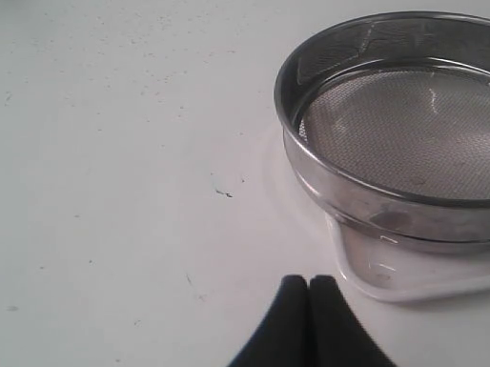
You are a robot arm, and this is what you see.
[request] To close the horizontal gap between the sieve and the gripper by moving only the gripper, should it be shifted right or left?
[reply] right
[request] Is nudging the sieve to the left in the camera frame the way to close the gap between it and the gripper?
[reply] yes
